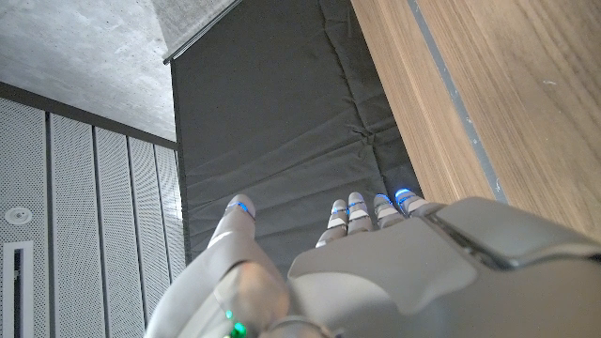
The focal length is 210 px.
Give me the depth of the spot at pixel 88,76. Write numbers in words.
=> Forty-four inches
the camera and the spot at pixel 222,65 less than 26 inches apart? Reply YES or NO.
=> NO
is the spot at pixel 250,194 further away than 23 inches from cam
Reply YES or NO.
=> YES
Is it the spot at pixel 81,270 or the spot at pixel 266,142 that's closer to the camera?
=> The spot at pixel 266,142
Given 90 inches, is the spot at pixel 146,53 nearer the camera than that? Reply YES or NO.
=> YES
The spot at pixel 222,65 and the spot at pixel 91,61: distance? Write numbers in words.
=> Twenty-nine inches
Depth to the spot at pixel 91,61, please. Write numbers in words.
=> Forty-one inches
